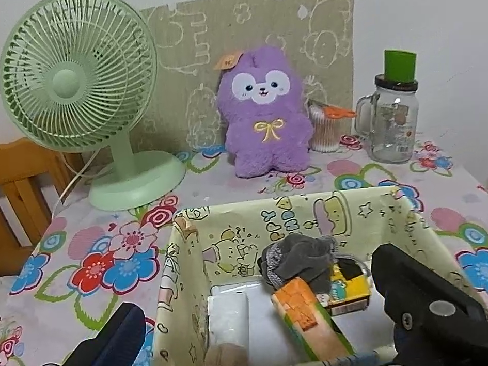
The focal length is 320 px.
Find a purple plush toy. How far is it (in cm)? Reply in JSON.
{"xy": [265, 115], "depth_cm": 45.9}
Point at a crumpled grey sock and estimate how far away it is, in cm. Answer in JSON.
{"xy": [301, 260], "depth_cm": 22.8}
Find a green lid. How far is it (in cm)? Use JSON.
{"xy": [400, 67], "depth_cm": 41.4}
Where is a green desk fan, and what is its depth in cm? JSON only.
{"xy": [84, 90], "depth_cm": 30.0}
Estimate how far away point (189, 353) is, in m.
0.184
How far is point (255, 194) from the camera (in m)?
0.453
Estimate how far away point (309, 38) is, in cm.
50.4
